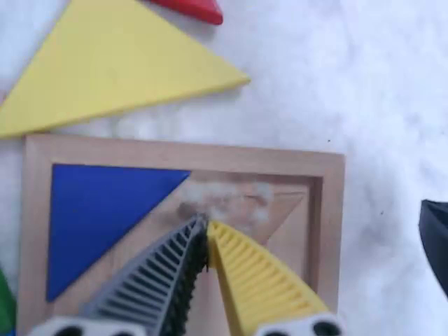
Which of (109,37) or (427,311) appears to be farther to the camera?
(427,311)

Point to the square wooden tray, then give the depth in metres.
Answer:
(183, 156), 0.112 metres

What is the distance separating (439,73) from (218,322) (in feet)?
0.435

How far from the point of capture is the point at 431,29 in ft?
0.412

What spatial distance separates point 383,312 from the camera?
0.140 meters

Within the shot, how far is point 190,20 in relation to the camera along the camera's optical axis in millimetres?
111

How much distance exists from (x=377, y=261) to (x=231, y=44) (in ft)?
0.350

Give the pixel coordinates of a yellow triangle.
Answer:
[115, 70]

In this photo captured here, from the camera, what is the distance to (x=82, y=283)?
11.2cm

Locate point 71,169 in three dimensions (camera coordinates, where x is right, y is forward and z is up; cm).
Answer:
(-4.8, 10.6, -0.2)

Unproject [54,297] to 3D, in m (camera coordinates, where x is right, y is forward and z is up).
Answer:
(-0.056, 0.110, -0.046)

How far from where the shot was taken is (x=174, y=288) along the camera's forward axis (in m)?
0.092

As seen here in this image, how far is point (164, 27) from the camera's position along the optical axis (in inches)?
4.15

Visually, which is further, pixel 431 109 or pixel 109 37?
pixel 431 109

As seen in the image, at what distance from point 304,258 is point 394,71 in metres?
0.082

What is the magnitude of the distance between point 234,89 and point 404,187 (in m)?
0.082

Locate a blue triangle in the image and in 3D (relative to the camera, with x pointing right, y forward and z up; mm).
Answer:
(99, 213), at (-40, 109, -17)

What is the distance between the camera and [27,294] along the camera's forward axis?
0.357 ft

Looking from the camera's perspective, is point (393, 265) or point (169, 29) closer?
point (169, 29)

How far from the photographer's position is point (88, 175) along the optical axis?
0.107 meters
